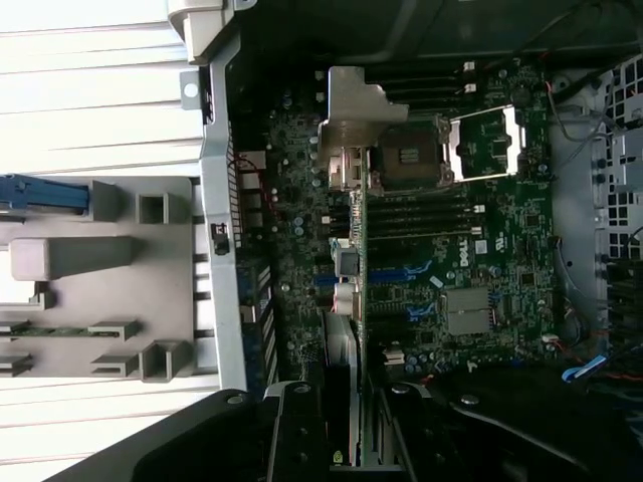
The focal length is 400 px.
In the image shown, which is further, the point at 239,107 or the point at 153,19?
the point at 153,19

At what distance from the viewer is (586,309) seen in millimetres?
401

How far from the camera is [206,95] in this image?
0.252m

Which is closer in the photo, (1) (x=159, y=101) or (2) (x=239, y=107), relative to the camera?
(2) (x=239, y=107)

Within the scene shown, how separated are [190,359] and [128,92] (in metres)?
0.281

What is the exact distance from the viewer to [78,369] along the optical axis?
0.405 m

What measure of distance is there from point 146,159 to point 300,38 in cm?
19.7

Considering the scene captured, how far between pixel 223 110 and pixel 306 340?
0.774 feet

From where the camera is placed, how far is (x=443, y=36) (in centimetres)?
34.1

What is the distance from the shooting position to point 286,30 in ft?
1.030

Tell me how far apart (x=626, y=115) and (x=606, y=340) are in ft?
0.726

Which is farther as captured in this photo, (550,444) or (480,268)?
(480,268)

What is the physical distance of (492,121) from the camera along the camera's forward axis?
38.9 centimetres

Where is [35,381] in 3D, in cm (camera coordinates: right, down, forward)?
(-30.2, 14.3, 41.5)

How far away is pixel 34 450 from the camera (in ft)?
1.374

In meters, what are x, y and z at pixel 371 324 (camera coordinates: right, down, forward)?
(0.051, 0.079, 0.395)

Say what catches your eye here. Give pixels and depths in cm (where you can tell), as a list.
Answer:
- motherboard [452,252]: 39.4 cm
- gpu [351,291]

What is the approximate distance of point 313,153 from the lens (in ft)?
1.246
